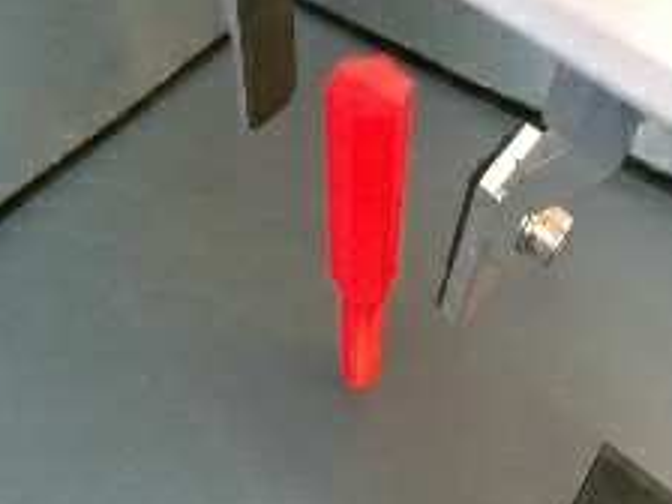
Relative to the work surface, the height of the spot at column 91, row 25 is 4 centimetres.
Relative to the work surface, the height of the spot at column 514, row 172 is 10 centimetres.
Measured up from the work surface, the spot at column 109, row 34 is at 3 centimetres.
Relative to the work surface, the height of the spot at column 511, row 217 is 9 centimetres.
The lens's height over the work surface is 17 centimetres.
